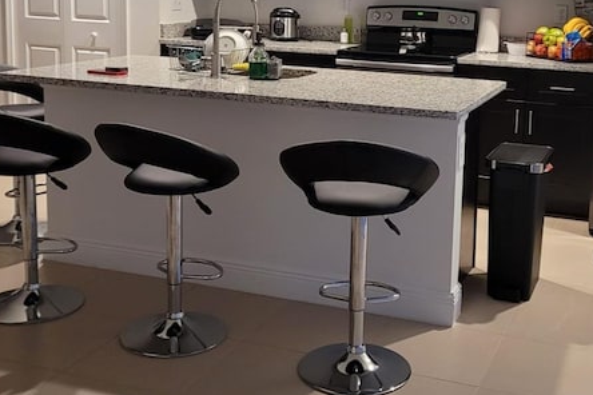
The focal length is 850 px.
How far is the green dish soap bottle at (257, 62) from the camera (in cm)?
367.0
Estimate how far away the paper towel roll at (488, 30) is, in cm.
548.4
